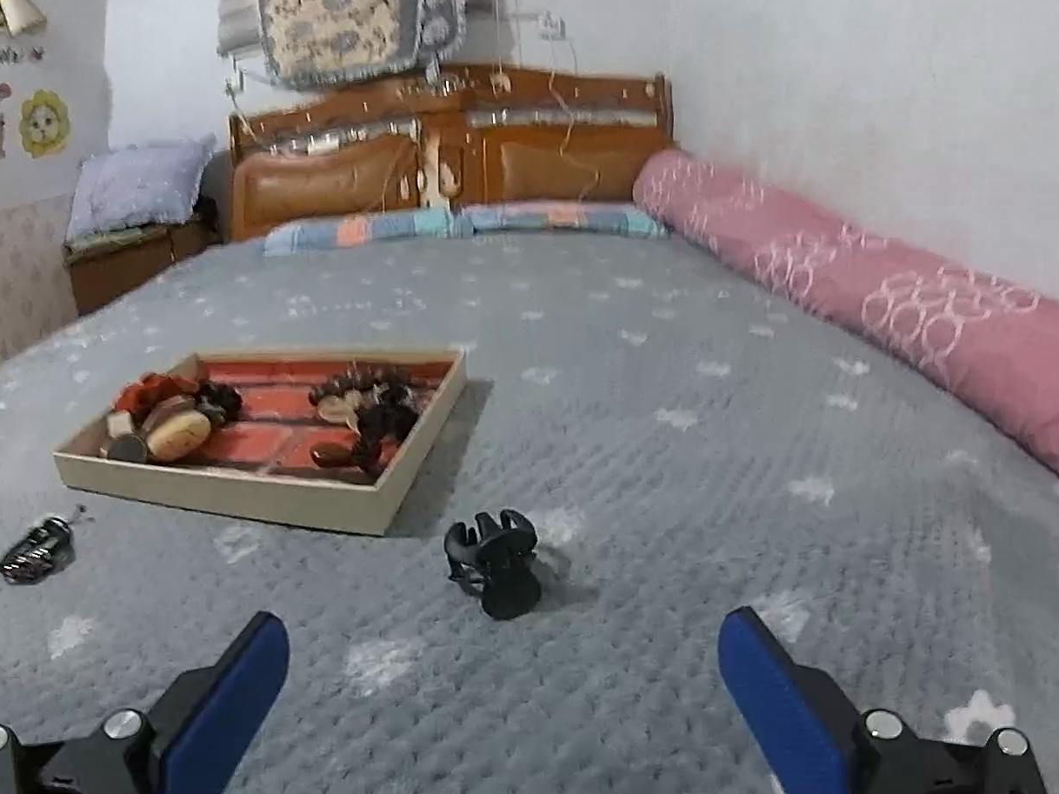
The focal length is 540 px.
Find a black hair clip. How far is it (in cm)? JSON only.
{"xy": [491, 559], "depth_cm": 24.8}
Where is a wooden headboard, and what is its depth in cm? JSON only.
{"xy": [491, 135], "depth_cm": 176.6}
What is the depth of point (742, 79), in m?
1.161
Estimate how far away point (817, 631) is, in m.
0.218
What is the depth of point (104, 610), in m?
0.246
